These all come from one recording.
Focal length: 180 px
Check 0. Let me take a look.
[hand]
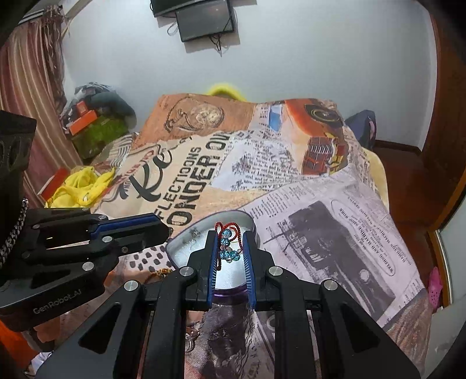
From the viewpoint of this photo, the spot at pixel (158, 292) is 7 centimetres away.
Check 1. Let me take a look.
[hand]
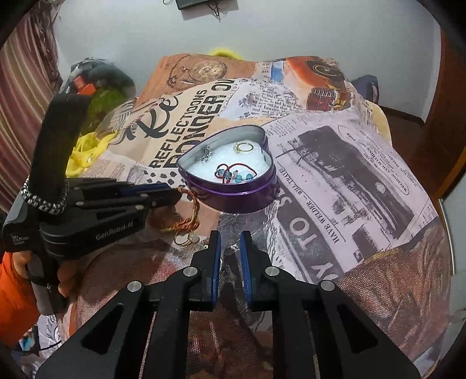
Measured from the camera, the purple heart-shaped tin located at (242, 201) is 15 centimetres away.
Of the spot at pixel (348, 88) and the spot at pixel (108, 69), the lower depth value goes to the spot at pixel (348, 88).
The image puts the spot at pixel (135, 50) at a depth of 104 centimetres.
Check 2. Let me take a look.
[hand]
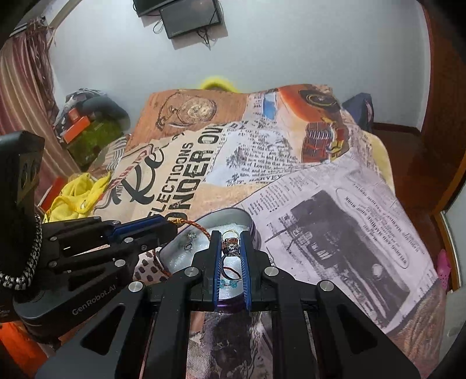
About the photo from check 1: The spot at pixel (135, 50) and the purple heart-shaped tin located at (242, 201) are 173 centimetres apart.
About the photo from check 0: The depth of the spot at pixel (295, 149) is 35 centimetres.
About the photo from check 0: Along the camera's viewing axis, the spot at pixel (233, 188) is 28 centimetres out.
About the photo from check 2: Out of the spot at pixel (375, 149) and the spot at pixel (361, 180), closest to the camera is the spot at pixel (361, 180).
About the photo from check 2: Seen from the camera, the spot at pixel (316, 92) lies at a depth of 52 centimetres.
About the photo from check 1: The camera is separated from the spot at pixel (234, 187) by 14 centimetres.
